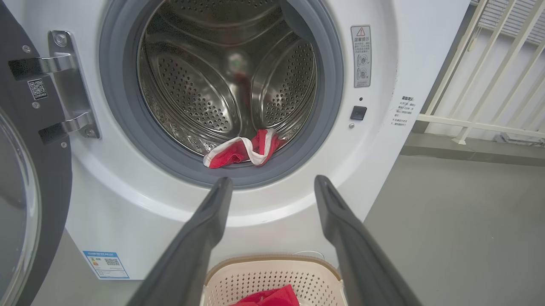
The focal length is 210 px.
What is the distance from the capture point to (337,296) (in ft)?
1.44

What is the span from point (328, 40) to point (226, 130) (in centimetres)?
50.4

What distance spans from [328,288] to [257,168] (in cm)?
32.6

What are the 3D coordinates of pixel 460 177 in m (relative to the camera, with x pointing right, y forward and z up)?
(1.162, 1.249, -0.073)

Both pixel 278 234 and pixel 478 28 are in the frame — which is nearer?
pixel 278 234

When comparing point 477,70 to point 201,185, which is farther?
point 477,70

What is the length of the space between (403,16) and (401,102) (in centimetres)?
11.7

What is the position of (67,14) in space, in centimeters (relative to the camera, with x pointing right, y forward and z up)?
(-24.6, 22.6, 18.1)

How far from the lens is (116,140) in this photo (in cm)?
31.8

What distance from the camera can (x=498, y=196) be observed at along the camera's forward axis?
1.12m

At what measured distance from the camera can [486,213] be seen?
96.5 centimetres

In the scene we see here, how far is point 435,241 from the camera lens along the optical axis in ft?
2.55

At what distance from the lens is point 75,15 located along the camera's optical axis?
0.23 meters

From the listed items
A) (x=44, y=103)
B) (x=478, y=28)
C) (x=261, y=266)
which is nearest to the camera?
(x=44, y=103)

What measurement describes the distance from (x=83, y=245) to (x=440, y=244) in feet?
3.58

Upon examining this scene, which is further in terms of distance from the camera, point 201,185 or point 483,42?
point 483,42

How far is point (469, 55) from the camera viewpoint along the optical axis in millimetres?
1342

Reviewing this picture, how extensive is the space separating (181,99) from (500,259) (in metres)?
1.29

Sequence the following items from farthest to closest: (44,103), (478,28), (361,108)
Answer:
(478,28), (361,108), (44,103)

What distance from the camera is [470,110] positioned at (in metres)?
1.47

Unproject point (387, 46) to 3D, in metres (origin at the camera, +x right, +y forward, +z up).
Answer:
(0.159, 0.282, 0.165)

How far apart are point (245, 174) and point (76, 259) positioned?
554 mm

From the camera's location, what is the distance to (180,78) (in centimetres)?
62.4
